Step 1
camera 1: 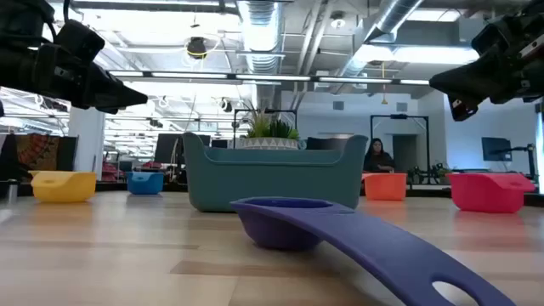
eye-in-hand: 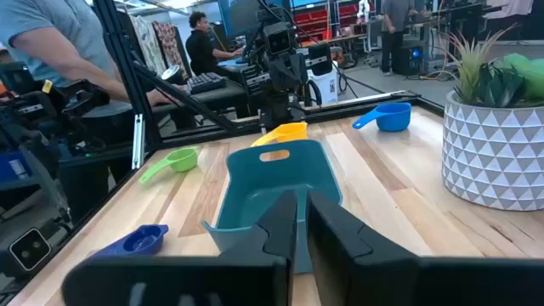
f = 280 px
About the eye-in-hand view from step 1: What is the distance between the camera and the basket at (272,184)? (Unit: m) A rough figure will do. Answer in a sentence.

The distance from the camera to the basket at (272,184) comes out to 0.45 m.

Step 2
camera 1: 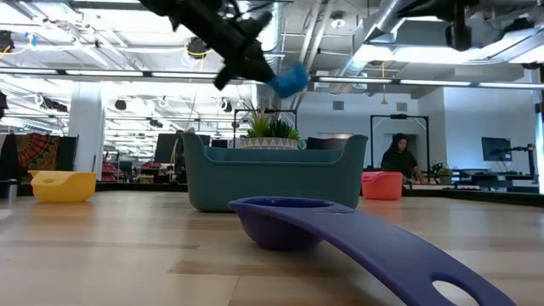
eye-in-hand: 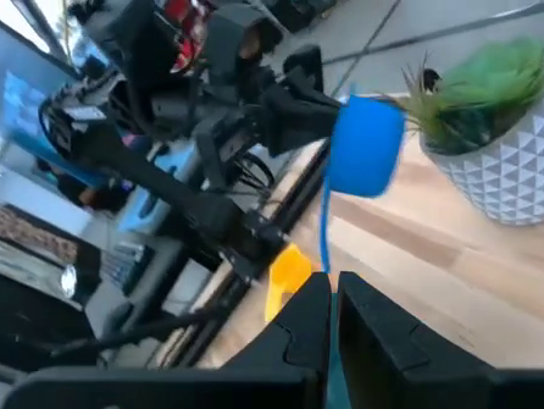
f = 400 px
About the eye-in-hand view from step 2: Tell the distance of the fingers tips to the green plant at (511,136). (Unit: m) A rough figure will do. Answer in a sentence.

The green plant at (511,136) lies roughly 0.31 m from the fingertips.

